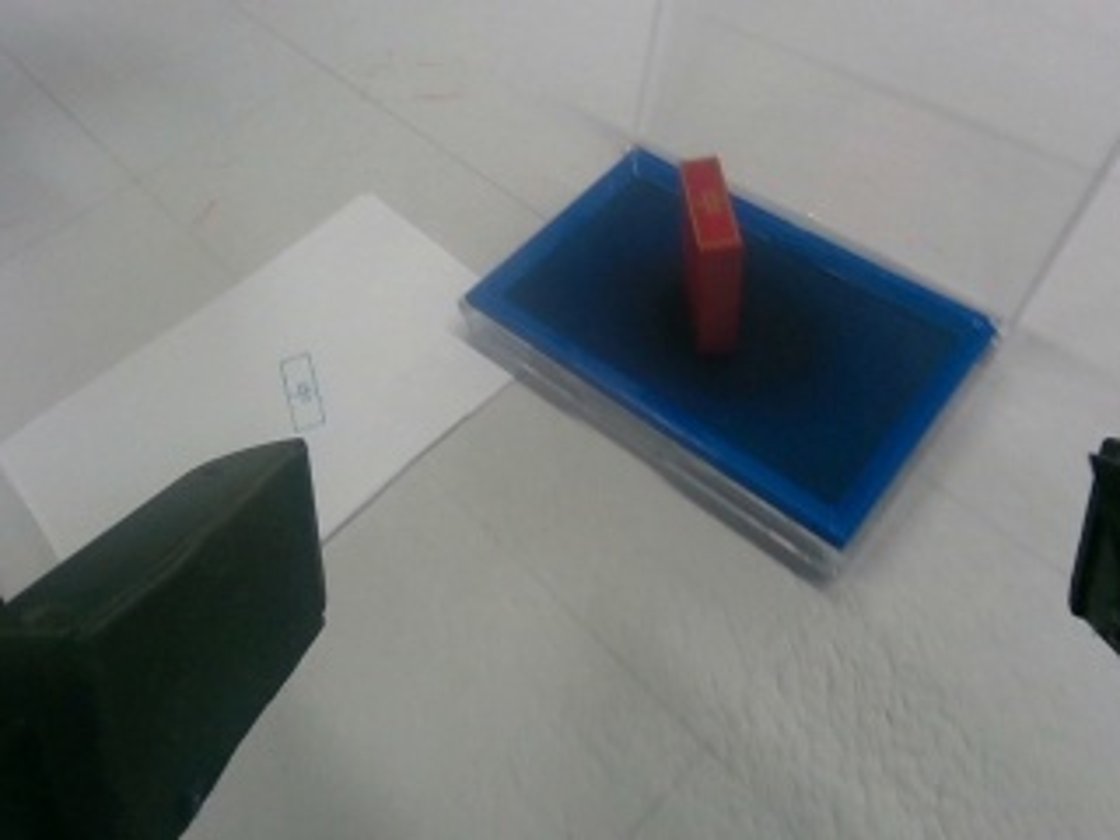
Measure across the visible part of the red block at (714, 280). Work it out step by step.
Physical size: about 5.0 cm
Edges: (709, 158), (718, 350)
Apparent size = sqrt((718 - 709)^2 + (350 - 158)^2) = 192 px
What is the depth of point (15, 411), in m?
0.247
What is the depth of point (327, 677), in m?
0.192
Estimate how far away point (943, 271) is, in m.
0.243
